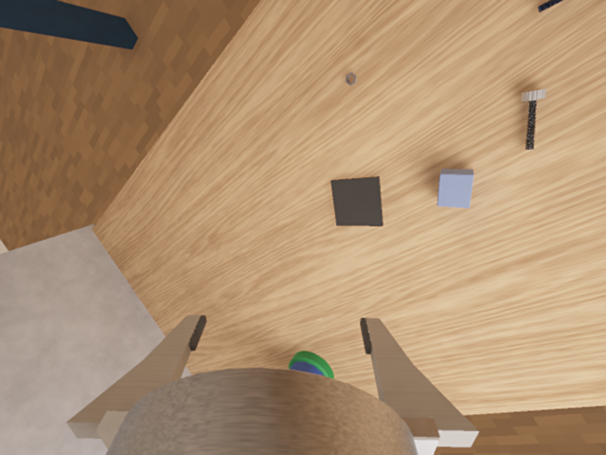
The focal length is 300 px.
vertical aim offset for the bolt near (532, 115), gripper frame (inches): up by 2.1
planar end effector move to point (543, 55) (inches): right by 9.2, up by 4.1
nearest to gripper (the nut near (347, 79) | the block near (454, 188)): block
the bolt near (532, 115) depth (inches): 11.4
lateral correction for the bolt near (532, 115): right
claw tip to point (331, 263) distance (inches): 13.5
end effector lateral offset to the tile near (357, 202) (inches): right by 3.1
